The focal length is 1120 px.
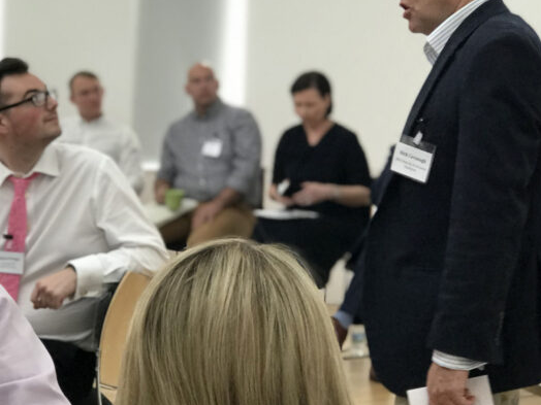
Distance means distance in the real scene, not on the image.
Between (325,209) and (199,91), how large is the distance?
1604 mm

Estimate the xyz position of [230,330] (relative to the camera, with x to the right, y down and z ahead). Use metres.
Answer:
(-0.04, 0.13, 1.16)

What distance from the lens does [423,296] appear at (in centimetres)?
232

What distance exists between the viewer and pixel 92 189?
3.53 meters

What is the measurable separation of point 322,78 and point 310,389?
5.68m

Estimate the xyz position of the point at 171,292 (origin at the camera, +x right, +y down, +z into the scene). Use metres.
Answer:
(-0.11, 0.10, 1.19)

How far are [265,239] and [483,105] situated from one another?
4747 millimetres

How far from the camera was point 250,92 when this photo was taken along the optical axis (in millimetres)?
9103

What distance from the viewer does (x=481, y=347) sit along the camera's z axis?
2.18 meters

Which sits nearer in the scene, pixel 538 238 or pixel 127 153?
pixel 538 238

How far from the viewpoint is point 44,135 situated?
11.6 feet

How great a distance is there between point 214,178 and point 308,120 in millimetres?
1218

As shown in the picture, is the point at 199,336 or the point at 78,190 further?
the point at 78,190

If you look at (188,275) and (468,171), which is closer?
(188,275)

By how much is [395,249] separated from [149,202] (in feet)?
20.5

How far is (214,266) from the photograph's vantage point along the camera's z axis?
119cm

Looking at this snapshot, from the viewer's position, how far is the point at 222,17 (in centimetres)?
898

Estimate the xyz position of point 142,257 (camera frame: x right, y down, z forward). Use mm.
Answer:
(-392, 168, 3420)

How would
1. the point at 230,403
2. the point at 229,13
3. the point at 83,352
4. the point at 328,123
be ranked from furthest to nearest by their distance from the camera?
the point at 229,13, the point at 328,123, the point at 83,352, the point at 230,403

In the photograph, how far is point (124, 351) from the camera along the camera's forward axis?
1230mm

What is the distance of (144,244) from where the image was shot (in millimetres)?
3450

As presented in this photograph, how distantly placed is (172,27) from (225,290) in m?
7.80

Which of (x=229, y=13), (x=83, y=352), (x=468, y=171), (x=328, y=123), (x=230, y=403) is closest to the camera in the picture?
(x=230, y=403)
